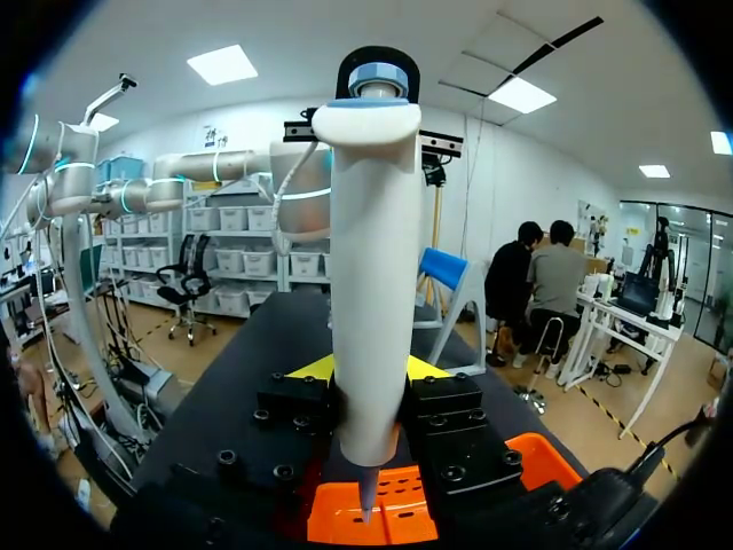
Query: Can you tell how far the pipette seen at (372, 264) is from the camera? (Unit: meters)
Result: 0.06 m
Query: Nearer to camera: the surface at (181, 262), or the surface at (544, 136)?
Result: The surface at (181, 262)
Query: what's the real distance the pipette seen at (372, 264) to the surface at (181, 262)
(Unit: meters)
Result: 2.61 m
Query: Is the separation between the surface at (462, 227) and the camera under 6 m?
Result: Yes
